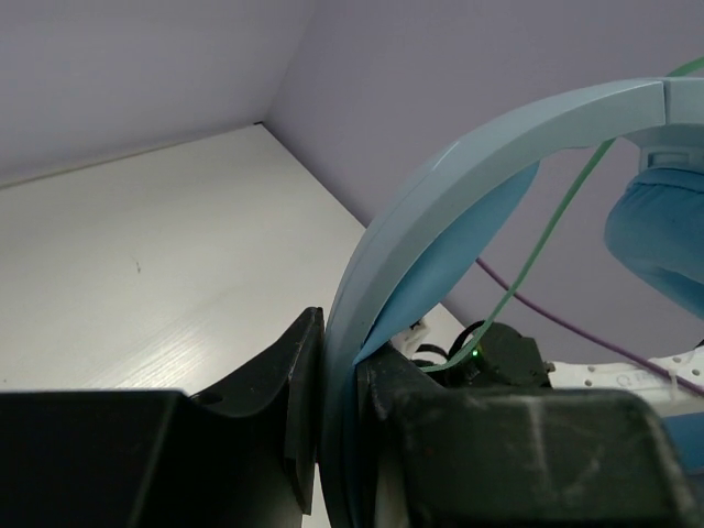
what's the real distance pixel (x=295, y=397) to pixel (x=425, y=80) 78.3 centimeters
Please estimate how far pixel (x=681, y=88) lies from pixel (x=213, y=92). Close to 81.4 centimeters.
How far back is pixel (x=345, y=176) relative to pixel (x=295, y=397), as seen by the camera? Pixel (x=345, y=176) sits 84.9 centimeters further back.
